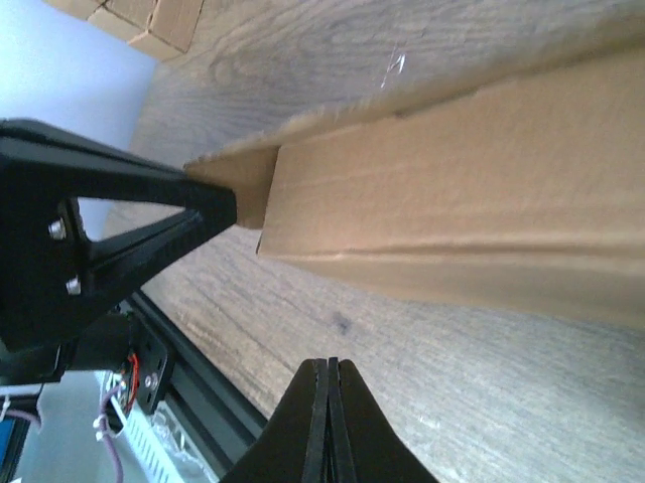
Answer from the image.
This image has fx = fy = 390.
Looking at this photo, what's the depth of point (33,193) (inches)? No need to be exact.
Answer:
4
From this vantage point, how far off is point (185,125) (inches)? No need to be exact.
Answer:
19
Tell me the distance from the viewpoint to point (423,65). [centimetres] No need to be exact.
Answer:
25
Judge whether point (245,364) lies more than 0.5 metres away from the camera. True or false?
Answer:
false
